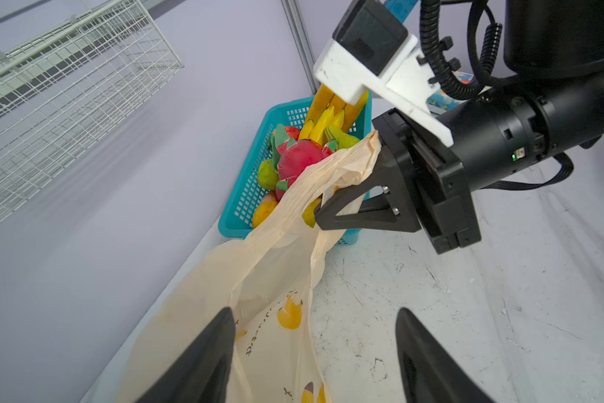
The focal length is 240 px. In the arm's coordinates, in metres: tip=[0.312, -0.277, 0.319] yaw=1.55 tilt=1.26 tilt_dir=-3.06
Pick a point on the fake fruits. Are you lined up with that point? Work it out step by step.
Fake fruits: at (299, 154)
Spot straight below the gripper: (391, 402)
Offset right in the picture: about -0.066 m
Offset up in the picture: about 0.273 m
Picture right, in the arm's axes = (cos(yaw), sin(yaw)) = (cos(1.55), sin(1.55)) = (0.021, 1.000)
Picture up, in the arm's axes = (-sin(yaw), cos(yaw)) = (-1.000, 0.021)
Move = offset right * picture right + offset up * picture up = -0.066 * (0.021, 1.000) + 0.273 * (-1.000, 0.021) = (-0.274, -0.060) m
Target = tip + move = (0.312, -0.277) + (-0.274, -0.060) = (0.038, -0.337) m
Length of the move = sqrt((-0.274)^2 + (-0.060)^2) = 0.280 m
Lined up (within 0.02 m)? 0.280 >= 0.02, so no
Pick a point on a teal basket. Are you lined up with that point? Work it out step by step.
Teal basket: at (247, 196)
Spot straight below the gripper: (391, 402)
Offset right in the picture: about -0.206 m
Offset up in the picture: about 0.296 m
Picture right, in the arm's axes = (cos(yaw), sin(yaw)) = (cos(1.55), sin(1.55)) = (0.021, 1.000)
Picture up, in the arm's axes = (-sin(yaw), cos(yaw)) = (-1.000, 0.021)
Move = offset right * picture right + offset up * picture up = -0.206 * (0.021, 1.000) + 0.296 * (-1.000, 0.021) = (-0.300, -0.200) m
Target = tip + move = (0.312, -0.277) + (-0.300, -0.200) = (0.012, -0.477) m
Length of the move = sqrt((-0.300)^2 + (-0.200)^2) = 0.361 m
Lined up (within 0.02 m)? 0.361 >= 0.02, so no
